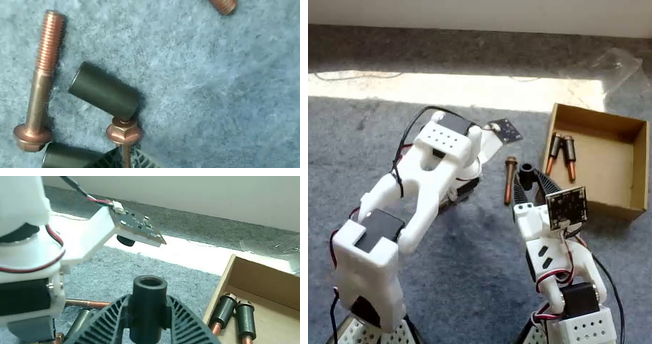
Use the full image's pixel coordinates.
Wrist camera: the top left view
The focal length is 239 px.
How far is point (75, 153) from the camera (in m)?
0.143
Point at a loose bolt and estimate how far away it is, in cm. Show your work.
Pixel: (38, 90)
Edge pixels: (28, 151), (64, 15)
Size in pixels = √((64 − 28)² + (151 − 15)²) = 141 px
Real size ≈ 7.5 cm
Distance = focal length × real size / size in pixels = 239 × 7.5 / 141 = 12.7 cm
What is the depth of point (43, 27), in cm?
11.1
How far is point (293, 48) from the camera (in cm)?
12.0
